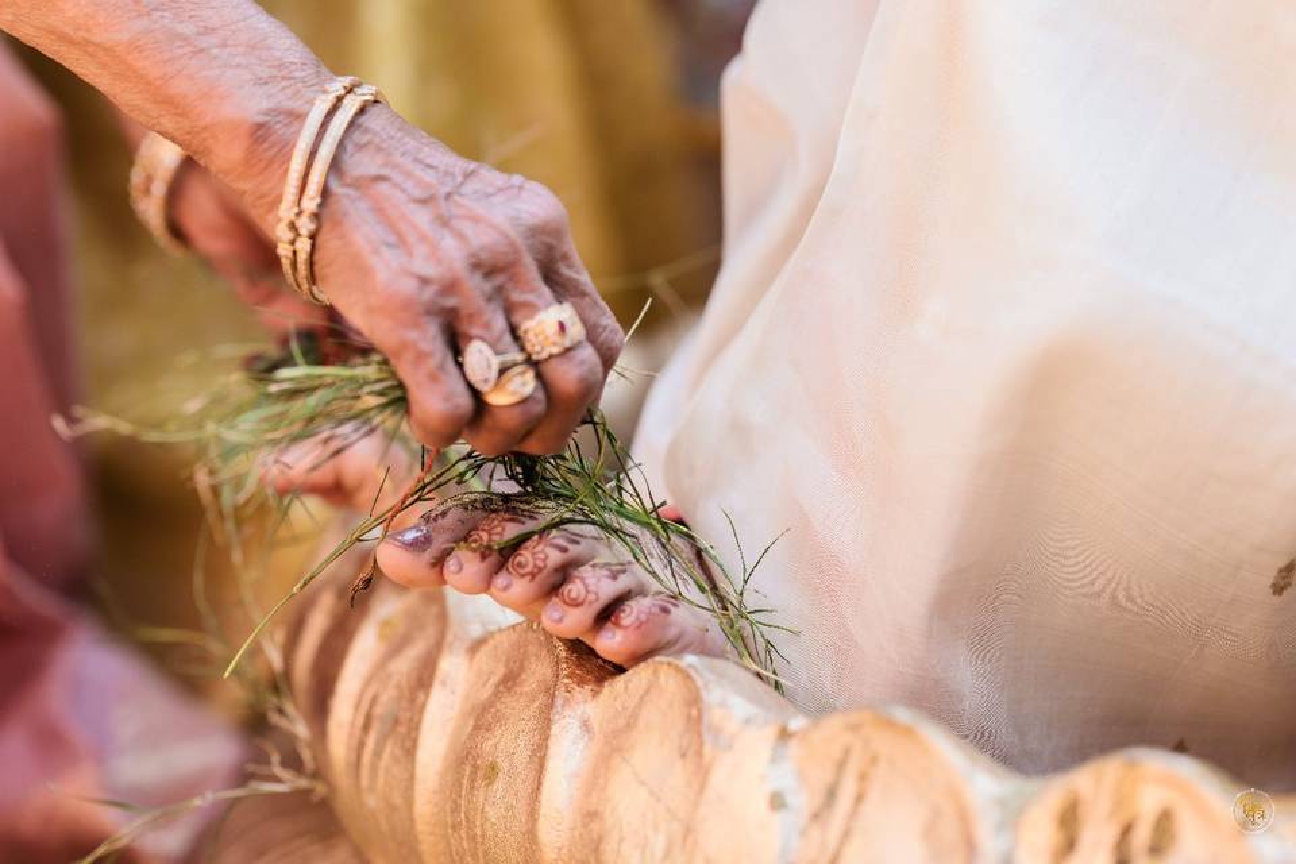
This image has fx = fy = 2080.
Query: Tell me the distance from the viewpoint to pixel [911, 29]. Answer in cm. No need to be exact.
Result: Roughly 58 centimetres.
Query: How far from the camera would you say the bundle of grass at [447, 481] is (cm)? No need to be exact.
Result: It's roughly 62 centimetres from the lens.
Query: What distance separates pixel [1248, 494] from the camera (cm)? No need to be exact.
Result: 55 centimetres or so.
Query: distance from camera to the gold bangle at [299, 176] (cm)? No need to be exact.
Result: 56 centimetres, roughly.
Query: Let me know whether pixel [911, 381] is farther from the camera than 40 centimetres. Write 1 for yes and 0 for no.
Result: 1
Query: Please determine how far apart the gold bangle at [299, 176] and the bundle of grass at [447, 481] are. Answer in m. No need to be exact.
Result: That's roughly 0.11 metres.
